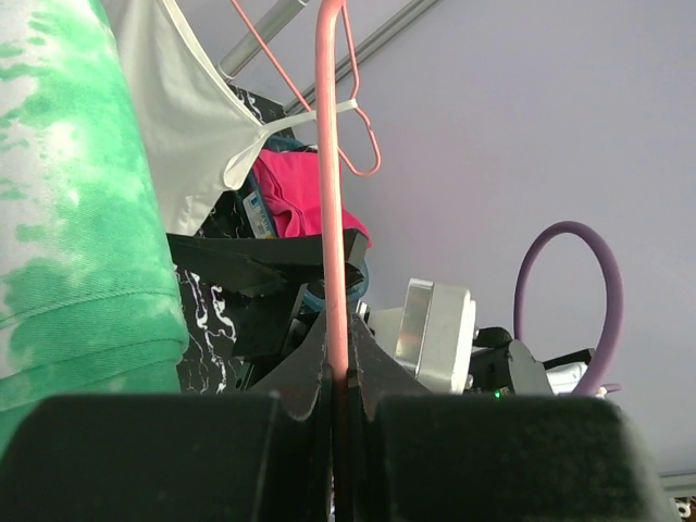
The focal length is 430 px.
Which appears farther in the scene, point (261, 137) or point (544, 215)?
point (544, 215)

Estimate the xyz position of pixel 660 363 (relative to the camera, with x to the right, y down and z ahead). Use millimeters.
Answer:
(545, 173, 735)

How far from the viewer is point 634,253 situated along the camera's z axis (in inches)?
29.35

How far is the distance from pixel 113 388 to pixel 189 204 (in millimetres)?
428

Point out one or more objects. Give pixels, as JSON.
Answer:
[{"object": "pink hanger", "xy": [330, 163]}]

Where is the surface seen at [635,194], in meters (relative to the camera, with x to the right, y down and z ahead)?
(0.504, -0.125, 0.740)

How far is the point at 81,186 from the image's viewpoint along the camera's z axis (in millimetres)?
151

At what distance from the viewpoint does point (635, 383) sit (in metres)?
0.756

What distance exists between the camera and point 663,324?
2.390 ft

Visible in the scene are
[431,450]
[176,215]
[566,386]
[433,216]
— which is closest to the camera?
[431,450]

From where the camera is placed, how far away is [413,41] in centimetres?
93.7

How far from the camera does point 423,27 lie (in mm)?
923

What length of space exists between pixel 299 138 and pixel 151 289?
3.329ft

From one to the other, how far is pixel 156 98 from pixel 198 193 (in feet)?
0.374

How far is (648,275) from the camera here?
0.737m

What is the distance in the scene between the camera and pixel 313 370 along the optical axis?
3.54 inches

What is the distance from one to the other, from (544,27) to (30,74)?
898 mm

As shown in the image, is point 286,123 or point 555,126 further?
point 555,126
